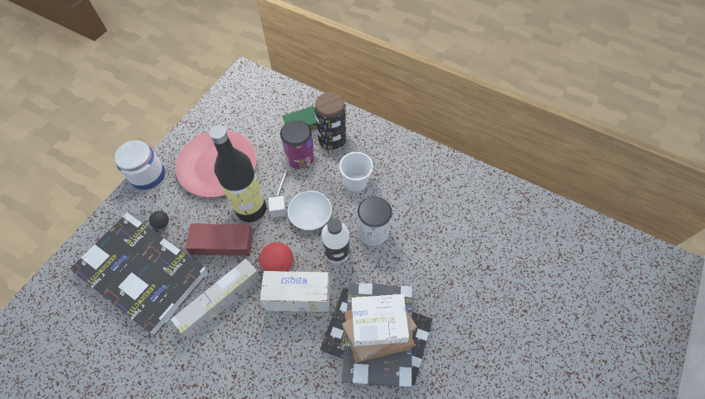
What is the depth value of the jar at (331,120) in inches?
41.2 in

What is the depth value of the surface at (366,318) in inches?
31.7 in

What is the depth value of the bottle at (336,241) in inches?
36.0 in

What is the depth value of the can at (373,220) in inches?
36.9 in

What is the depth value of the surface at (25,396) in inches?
34.5 in

